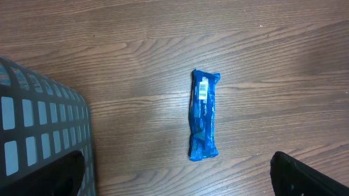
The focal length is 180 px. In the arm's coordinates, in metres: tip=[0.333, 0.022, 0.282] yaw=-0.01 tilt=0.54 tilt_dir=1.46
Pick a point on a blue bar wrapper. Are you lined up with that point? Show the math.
Blue bar wrapper: pixel (203, 117)
Spot straight below the gripper: (166, 124)
Gap right in the image ≈ 0.075 m
Gap up in the image ≈ 0.017 m
Image right, in the arm's axes = (cos(yaw), sin(yaw)) = (cos(-0.01), sin(-0.01)) = (1.000, -0.010)
Image up, in the arm's axes = (-sin(yaw), cos(yaw)) = (0.010, 1.000)
Move = gap right * image right + gap up * image up = 0.075 * (1.000, -0.010) + 0.017 * (0.010, 1.000) = (0.075, 0.016) m
Target = tip + move = (0.333, 0.022) + (0.075, 0.016) = (0.408, 0.038) m
Distance to move = sqrt(0.075^2 + 0.016^2) = 0.077 m
Lined up (within 0.02 m)? 0.077 >= 0.02, so no
